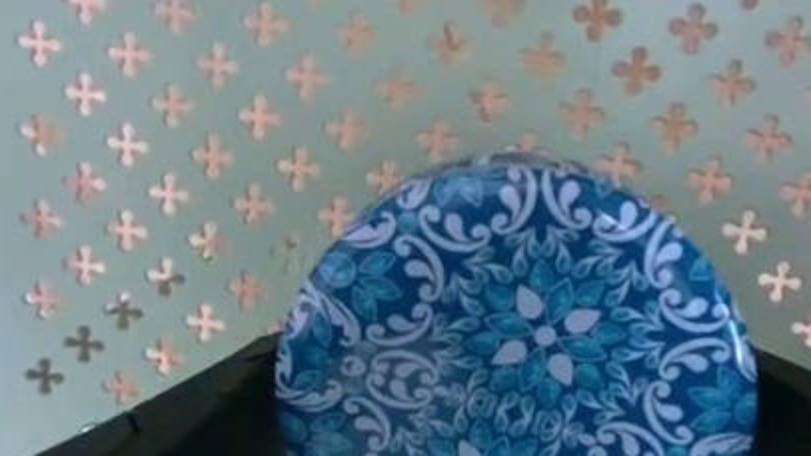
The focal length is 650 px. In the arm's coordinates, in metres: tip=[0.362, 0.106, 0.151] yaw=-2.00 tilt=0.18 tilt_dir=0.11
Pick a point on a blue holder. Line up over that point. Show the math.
Blue holder: at (518, 375)
Spot straight below the gripper: (505, 361)
Offset right in the image ≈ 0.001 m
Offset up in the image ≈ 0.004 m
Image right, in the arm's axes = (cos(yaw), sin(yaw)) = (cos(-2.00), sin(-2.00)) = (-0.416, -0.909)
Image up, in the arm's axes = (-sin(yaw), cos(yaw)) = (0.909, -0.416)
Move = offset right * image right + offset up * image up = 0.001 * (-0.416, -0.909) + 0.004 * (0.909, -0.416) = (0.003, -0.003) m
Target = tip + move = (0.362, 0.106) + (0.003, -0.003) = (0.365, 0.103) m
Distance to move = sqrt(0.003^2 + (-0.003)^2) = 0.004 m
Lined up to begin with (within 0.02 m)? 0.004 < 0.02, so yes
